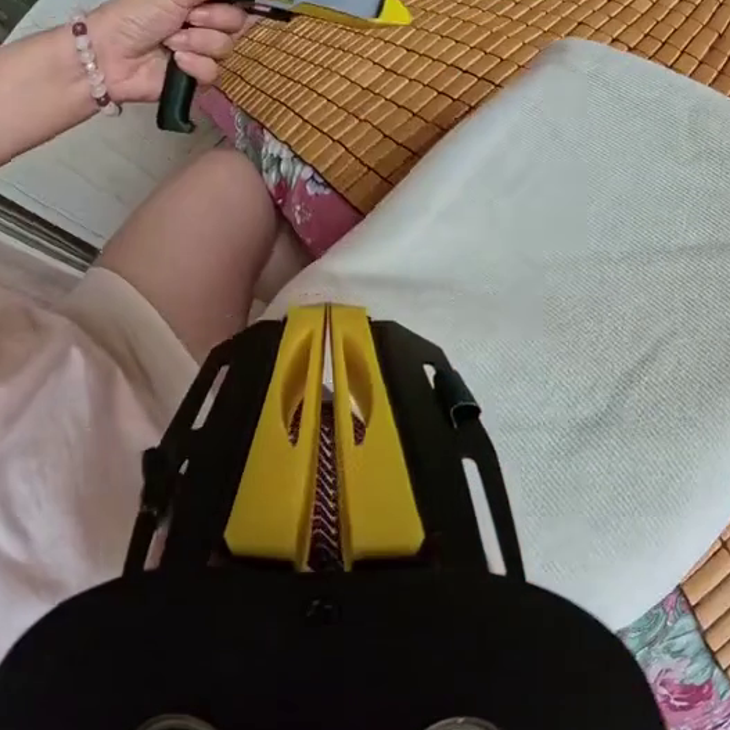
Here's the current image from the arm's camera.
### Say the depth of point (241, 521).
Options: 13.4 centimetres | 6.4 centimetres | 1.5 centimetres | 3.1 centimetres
6.4 centimetres

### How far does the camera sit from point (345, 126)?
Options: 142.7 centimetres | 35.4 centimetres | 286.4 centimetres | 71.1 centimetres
35.4 centimetres

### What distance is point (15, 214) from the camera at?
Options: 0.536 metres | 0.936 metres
0.936 metres

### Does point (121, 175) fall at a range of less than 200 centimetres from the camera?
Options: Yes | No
Yes

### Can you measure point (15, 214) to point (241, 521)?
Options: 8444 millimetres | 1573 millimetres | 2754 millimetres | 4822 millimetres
1573 millimetres

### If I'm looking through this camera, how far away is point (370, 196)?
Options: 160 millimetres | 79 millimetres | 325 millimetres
325 millimetres

